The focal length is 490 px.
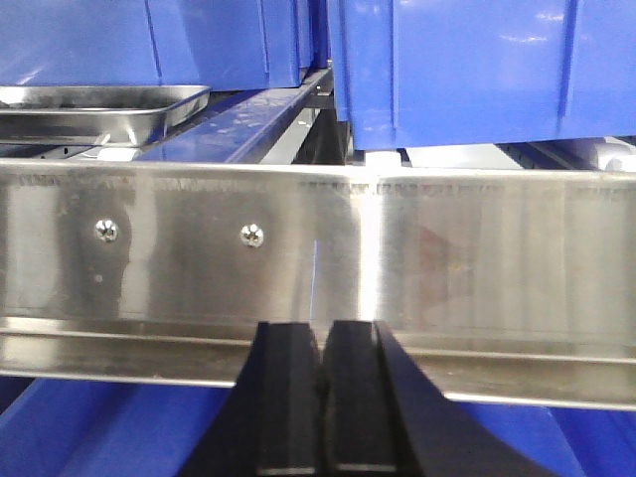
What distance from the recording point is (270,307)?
20.6 cm

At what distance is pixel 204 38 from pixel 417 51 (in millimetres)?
254

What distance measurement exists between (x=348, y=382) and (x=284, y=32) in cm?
44.8

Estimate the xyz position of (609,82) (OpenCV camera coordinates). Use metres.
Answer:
(0.195, -0.093, 0.331)

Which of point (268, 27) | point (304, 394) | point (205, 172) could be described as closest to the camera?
point (304, 394)

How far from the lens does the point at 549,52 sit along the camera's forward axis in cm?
31.9

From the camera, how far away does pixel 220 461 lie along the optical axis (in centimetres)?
7.0

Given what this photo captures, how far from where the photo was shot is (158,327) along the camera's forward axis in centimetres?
21.6

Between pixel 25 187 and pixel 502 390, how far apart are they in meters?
0.216

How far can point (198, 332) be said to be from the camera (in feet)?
0.709

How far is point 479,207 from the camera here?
0.639 feet

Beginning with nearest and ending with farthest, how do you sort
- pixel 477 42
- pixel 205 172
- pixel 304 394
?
pixel 304 394, pixel 205 172, pixel 477 42

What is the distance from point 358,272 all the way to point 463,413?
0.402 feet

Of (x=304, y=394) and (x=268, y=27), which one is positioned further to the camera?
(x=268, y=27)

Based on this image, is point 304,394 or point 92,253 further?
point 92,253

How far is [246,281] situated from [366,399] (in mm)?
123

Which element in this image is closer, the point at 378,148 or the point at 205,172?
the point at 205,172

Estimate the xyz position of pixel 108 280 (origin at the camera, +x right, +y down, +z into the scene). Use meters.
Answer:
(-0.087, 0.025, 0.207)

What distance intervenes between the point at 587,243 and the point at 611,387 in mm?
69

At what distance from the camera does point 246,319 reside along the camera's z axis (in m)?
0.209

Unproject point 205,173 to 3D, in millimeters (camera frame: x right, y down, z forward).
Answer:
(-45, -19, 196)

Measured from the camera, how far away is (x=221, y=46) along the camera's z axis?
0.486 meters

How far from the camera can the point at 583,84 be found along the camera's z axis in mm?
332
